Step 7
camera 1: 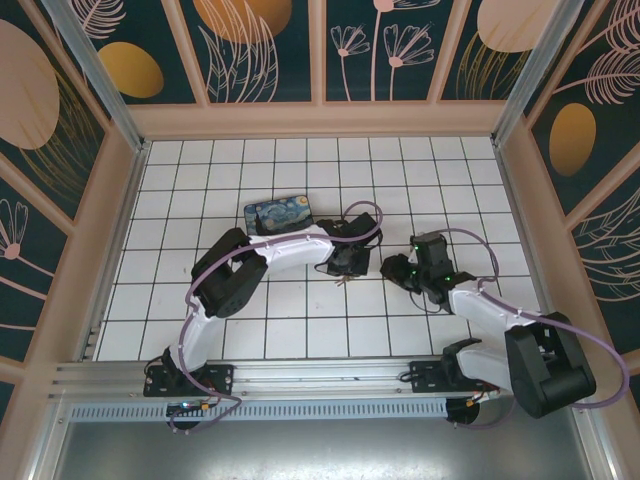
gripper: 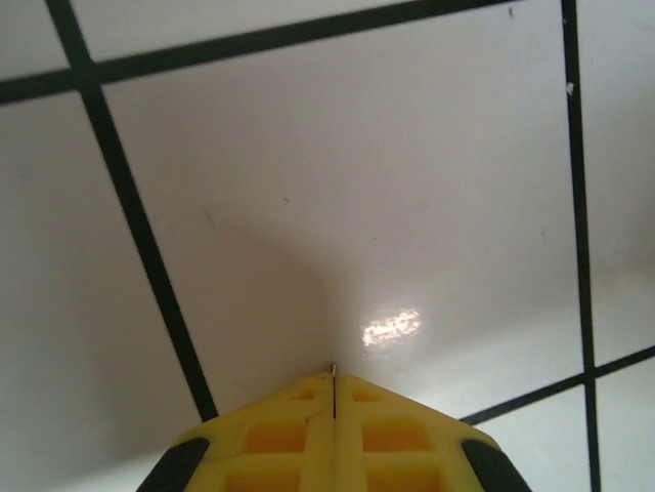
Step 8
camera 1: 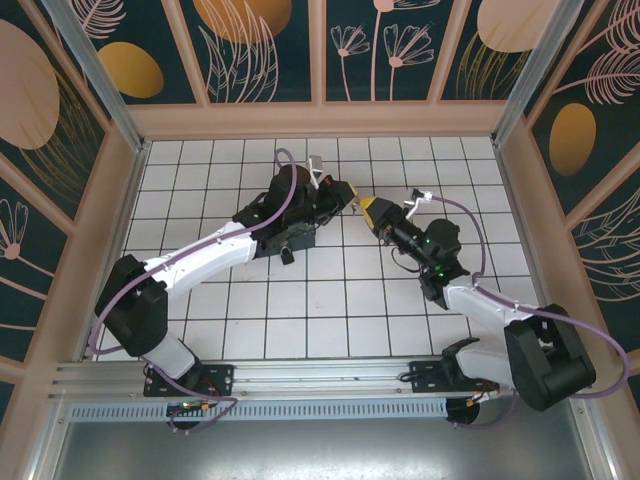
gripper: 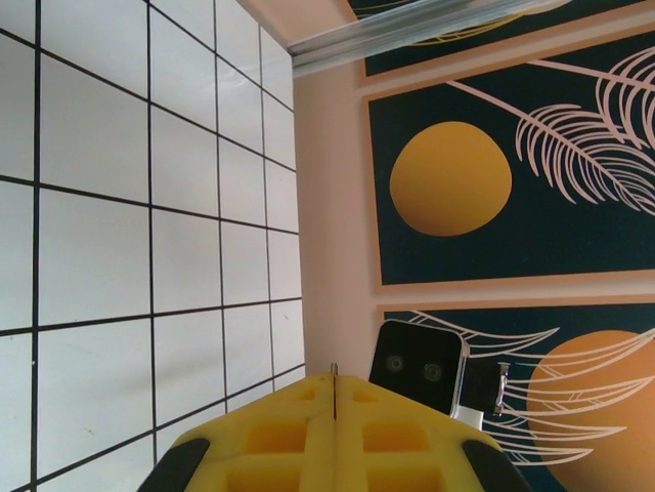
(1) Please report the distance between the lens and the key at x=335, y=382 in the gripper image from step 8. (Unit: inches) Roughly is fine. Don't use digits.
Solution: three inches
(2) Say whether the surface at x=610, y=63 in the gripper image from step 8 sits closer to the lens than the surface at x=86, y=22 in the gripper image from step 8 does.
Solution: no
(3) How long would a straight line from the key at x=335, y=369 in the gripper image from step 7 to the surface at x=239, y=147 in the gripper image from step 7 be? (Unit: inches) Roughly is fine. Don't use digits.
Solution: two inches
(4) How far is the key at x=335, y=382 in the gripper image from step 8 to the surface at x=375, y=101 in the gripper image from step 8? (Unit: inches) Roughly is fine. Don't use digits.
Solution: twenty-six inches
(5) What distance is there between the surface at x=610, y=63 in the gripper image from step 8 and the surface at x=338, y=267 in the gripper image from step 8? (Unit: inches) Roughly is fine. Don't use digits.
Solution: nineteen inches
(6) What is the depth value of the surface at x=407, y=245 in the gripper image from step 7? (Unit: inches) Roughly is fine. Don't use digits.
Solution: four inches
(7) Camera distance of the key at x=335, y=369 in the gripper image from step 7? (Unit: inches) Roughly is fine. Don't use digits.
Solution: four inches
